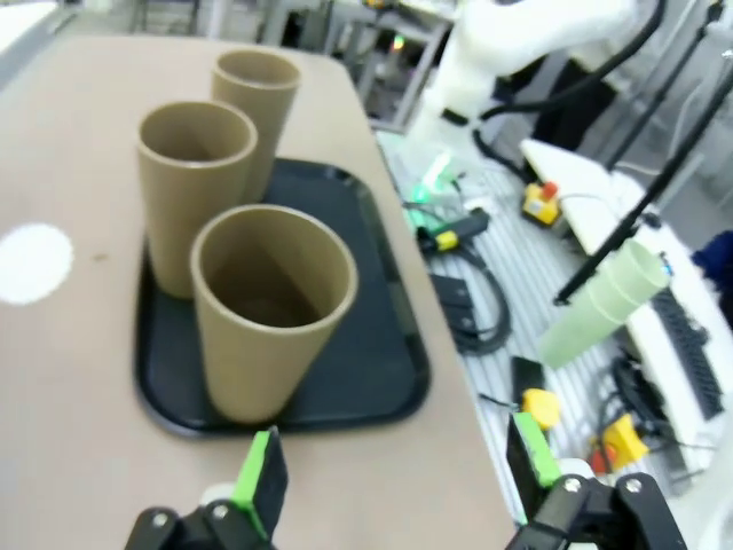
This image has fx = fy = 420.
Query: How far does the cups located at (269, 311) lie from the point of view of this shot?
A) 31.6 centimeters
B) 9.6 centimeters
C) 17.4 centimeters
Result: A) 31.6 centimeters
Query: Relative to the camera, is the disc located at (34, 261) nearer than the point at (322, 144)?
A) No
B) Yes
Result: B) Yes
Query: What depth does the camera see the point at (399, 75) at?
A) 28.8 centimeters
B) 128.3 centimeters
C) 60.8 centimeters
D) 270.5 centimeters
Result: D) 270.5 centimeters
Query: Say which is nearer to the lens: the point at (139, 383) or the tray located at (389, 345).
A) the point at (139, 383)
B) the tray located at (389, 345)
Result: A) the point at (139, 383)
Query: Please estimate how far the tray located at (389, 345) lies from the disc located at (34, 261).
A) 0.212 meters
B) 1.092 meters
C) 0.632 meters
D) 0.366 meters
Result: D) 0.366 meters
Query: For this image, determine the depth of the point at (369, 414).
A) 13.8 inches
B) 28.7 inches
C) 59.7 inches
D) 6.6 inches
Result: A) 13.8 inches
